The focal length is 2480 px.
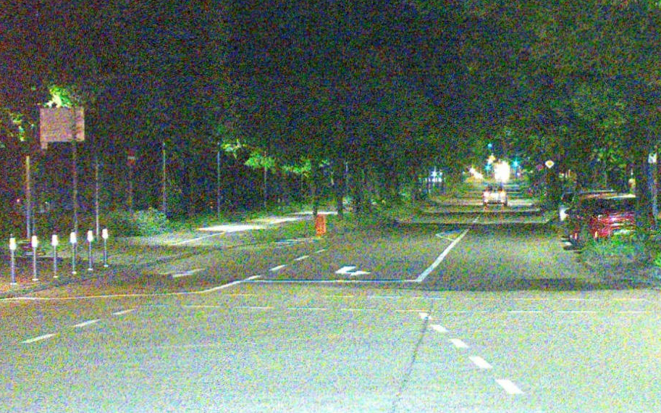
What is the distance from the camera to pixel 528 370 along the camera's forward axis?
70.9ft

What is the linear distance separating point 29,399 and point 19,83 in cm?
4116

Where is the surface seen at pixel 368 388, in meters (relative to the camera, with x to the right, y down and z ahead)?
(0.30, 1.40, 19.27)

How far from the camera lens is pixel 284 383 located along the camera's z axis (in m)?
19.9

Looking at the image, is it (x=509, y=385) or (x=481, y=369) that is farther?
(x=481, y=369)

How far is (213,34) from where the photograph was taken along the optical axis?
71.1 metres

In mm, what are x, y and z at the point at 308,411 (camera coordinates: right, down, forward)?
(-149, 1401, 17080)

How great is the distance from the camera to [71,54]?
60.1 metres

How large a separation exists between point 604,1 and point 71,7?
25.1 metres

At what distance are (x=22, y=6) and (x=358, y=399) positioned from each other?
4220 centimetres

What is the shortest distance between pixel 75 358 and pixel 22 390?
3350 mm

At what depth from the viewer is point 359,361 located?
2259 cm

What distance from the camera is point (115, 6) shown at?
63502mm

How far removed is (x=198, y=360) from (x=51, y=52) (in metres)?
38.0

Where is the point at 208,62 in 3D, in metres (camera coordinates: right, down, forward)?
(-3.45, -4.05, 70.58)

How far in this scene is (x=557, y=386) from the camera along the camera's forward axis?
19751mm

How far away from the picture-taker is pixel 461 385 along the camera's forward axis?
1983cm

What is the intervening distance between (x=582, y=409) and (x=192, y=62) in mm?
51876

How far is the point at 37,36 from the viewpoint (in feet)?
197
